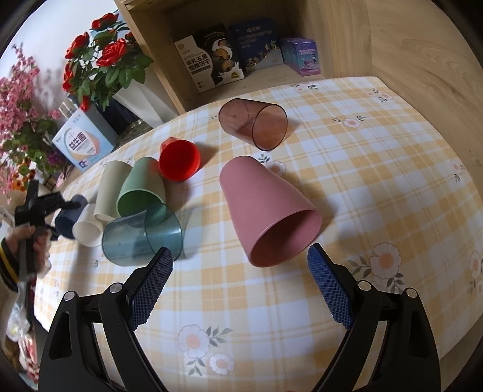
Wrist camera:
If the true camera distance of the light green cup at (143, 188) were mistakenly recorded as the distance of the dusty pink matte cup at (275, 222), would the recorded value for the dusty pink matte cup at (275, 222) be too high or too low?
too high
From which side of the photo should a sideways-moving cover start so that the dusty pink matte cup at (275, 222) stays visible longer than the white cup at (87, 230), left or right?
left
In a left-to-right scan of the image, is the white cup at (87, 230) met after or before the midpoint?
before
After a horizontal flip of the picture, would the dusty pink matte cup at (275, 222) sit further to the right or left than the light green cup at (143, 188)?
left
Would the light green cup at (143, 188) need a longer hook than the dusty pink matte cup at (275, 222) to pull it in to the camera?
yes
Suppose a robot drags the light green cup at (143, 188) a little to the right. Relative to the image, is that away from the centre or toward the centre?
toward the centre
